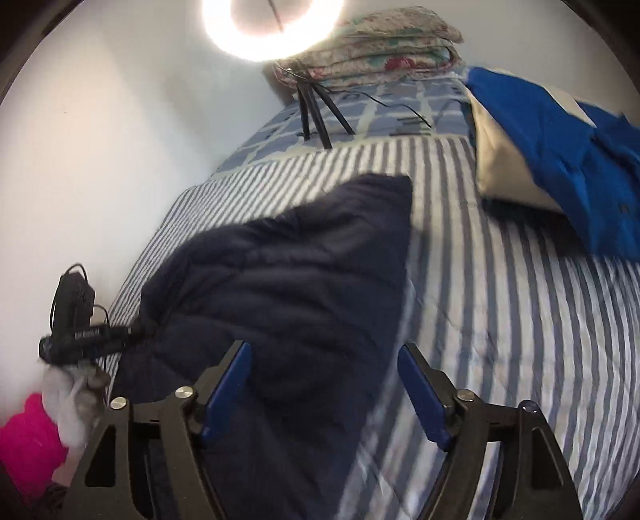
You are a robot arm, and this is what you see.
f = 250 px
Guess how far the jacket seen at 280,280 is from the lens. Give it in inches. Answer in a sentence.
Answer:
From the viewpoint of this photo, the jacket seen at 280,280 is 7.4 inches away.
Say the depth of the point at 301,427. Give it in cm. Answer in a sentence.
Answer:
The point at 301,427 has a depth from the camera of 13.0 centimetres.
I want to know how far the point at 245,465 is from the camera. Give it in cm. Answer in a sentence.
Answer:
From where the picture was taken, the point at 245,465 is about 11.9 centimetres away.
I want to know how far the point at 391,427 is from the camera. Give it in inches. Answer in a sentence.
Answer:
From where the picture was taken, the point at 391,427 is about 5.4 inches away.
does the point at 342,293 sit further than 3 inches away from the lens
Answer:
Yes.
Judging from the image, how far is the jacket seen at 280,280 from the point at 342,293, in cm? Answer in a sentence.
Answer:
From the jacket seen at 280,280 to the point at 342,293 it is 5.1 centimetres.
